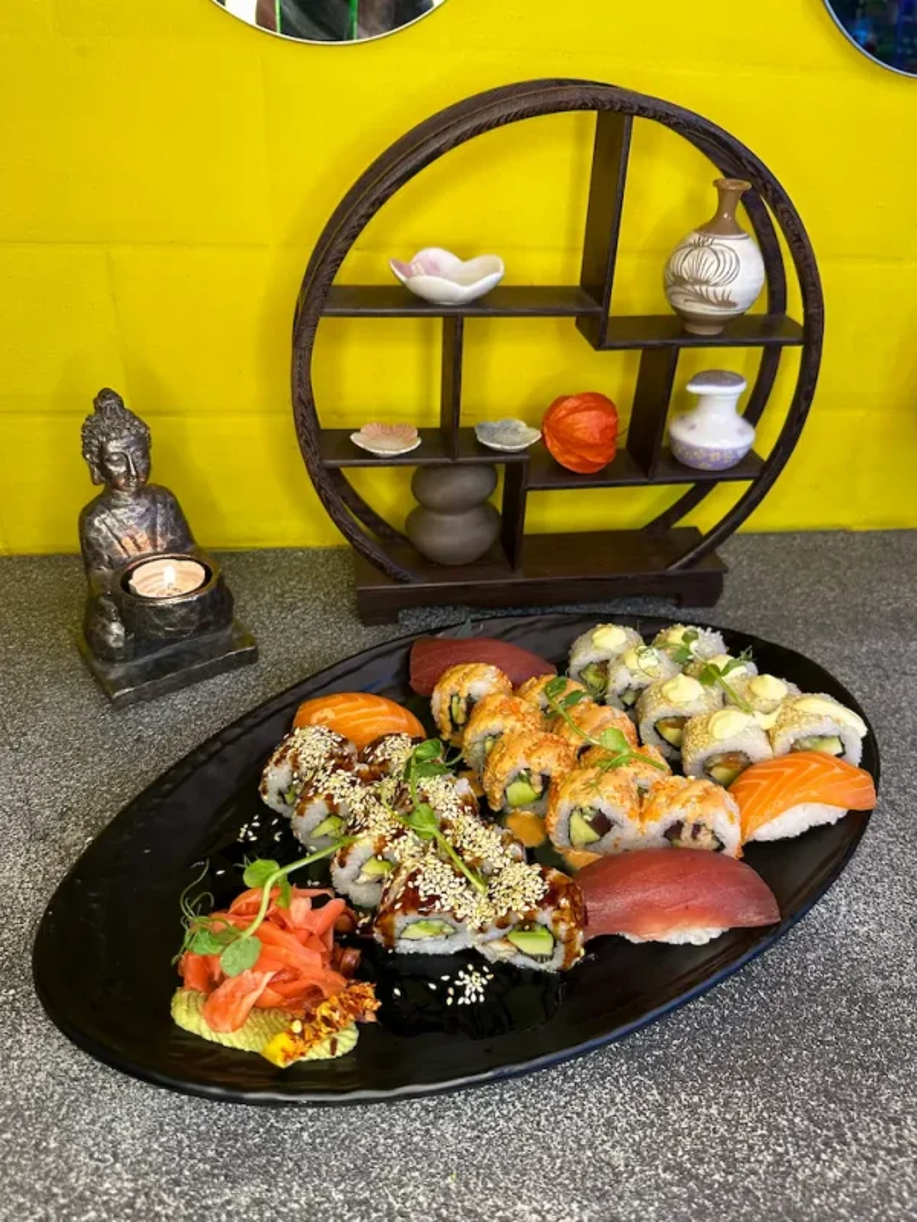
What is the real-world size of the dark wood shelf plank at column 476, row 309 at its longest?
a) 3.5cm b) 13.8cm c) 1.8cm d) 6.9cm

b) 13.8cm

Report the point-to-point distance between the sushi platter at column 462, row 859 and the tuna nigiri at column 673, row 895.
a) 4.9cm b) 8.7cm c) 15.4cm

b) 8.7cm

Next: overall length of the tuna nigiri at column 673, row 895.
a) 7.8cm b) 3.8cm c) 1.9cm

a) 7.8cm

how long is the thing, the sushi platter at column 462, row 859
a) 36.5cm b) 17.7cm

a) 36.5cm

